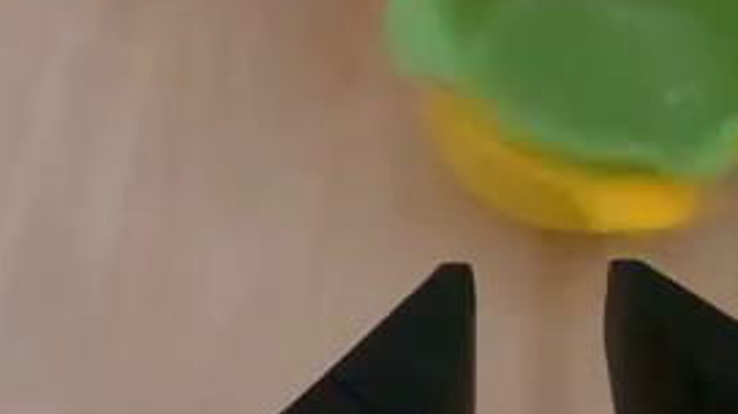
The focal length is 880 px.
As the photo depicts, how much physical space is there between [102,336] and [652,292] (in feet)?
0.426

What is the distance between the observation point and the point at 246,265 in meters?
0.193

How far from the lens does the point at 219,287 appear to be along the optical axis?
0.192m

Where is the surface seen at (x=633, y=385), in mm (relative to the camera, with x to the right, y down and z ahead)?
(28, 19, 91)

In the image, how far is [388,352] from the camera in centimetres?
8.1

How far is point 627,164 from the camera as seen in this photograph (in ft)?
0.461

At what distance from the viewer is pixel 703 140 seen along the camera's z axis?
156 mm

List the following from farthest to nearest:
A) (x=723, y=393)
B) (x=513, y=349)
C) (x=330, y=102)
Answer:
(x=330, y=102) > (x=513, y=349) > (x=723, y=393)

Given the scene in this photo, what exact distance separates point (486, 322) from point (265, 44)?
0.084 m

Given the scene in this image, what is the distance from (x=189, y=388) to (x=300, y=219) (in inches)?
1.64

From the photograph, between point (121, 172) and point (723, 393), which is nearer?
point (723, 393)

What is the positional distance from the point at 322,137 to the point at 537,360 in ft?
0.226

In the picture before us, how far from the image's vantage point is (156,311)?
0.191 metres

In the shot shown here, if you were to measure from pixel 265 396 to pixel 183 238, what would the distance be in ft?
0.127

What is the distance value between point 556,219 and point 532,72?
2.9 cm

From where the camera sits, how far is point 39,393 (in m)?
0.186

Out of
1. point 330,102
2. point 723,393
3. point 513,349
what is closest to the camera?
point 723,393

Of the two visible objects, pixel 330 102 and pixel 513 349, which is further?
pixel 330 102

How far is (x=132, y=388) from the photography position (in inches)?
7.31

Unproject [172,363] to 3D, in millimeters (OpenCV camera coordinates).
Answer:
(-39, 32, 187)

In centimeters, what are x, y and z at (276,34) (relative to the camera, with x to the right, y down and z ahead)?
(-2.2, -4.1, 21.2)

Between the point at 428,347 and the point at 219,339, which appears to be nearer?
the point at 428,347

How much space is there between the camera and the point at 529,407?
0.594ft
